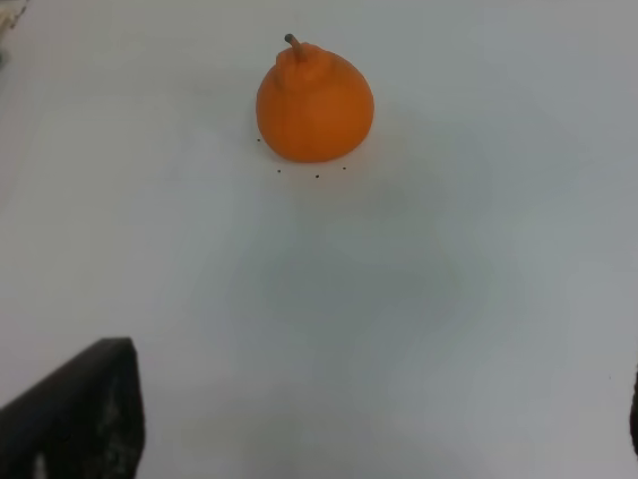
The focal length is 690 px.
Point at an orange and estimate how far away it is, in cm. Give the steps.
Position in the image: (315, 105)
Edge pixels: (263, 83), (367, 135)
Apparent span = sqrt((367 - 263)^2 + (135 - 83)^2) = 116 px
Real span ≈ 8.3 cm
Depth = focal length * real span / apparent span = 690 * 8.3 / 116 = 49.4 cm
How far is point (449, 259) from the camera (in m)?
0.455
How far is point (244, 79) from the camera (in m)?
0.588
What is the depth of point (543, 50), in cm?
60.8
